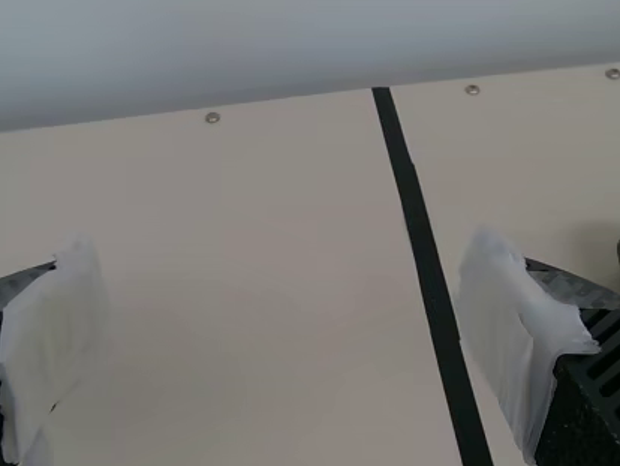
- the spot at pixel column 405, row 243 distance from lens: 466 millimetres
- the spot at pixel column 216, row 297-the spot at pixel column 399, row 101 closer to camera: the spot at pixel column 216, row 297
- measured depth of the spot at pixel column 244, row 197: 511 millimetres
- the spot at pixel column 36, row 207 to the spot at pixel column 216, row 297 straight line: 200 millimetres
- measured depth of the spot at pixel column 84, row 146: 572 millimetres
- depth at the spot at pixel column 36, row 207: 523 millimetres
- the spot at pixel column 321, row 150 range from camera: 541 millimetres
